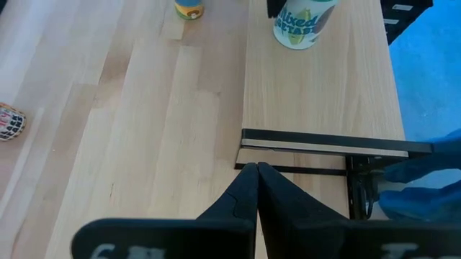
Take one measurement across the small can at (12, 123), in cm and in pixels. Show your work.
Physical size ≈ 5.1 cm
Edges: (12, 108), (12, 137)
Apparent size = 137 − 108 = 29 px
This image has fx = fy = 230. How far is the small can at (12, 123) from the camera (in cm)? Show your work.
Depth = focal length × physical size / apparent size = 230 × 5.1 / 29 = 40.4 cm
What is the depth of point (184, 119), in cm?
43.0
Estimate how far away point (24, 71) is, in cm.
44.7
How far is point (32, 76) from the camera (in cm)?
44.4
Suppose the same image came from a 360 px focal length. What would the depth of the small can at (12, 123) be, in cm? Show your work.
Depth = focal length × physical size / apparent size = 360 × 5.1 / 29 = 63.3 cm
